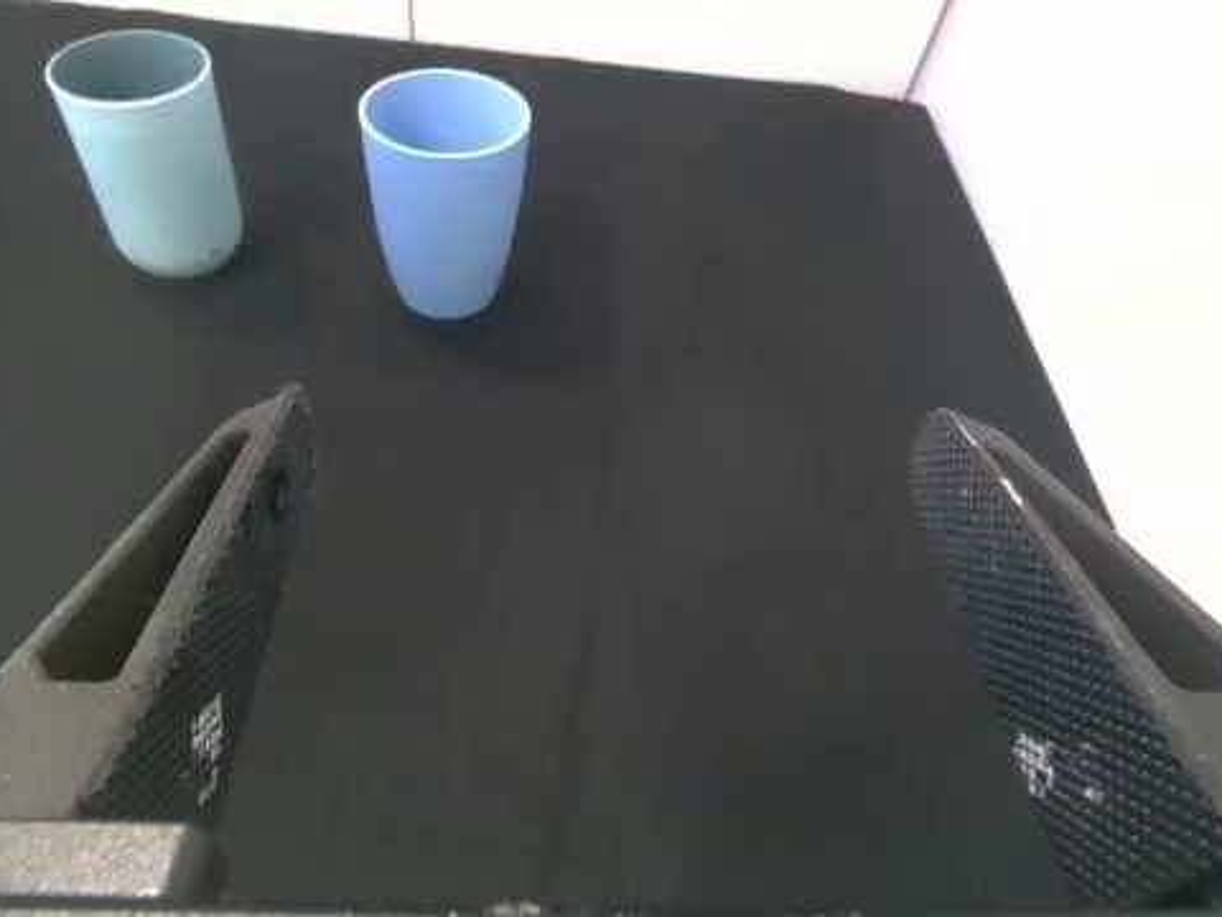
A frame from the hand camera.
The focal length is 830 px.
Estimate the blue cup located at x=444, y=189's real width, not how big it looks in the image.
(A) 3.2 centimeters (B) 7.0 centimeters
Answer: B
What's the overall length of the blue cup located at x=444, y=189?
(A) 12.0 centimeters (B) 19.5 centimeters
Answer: A
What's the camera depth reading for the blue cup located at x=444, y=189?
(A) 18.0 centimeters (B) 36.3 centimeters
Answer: B
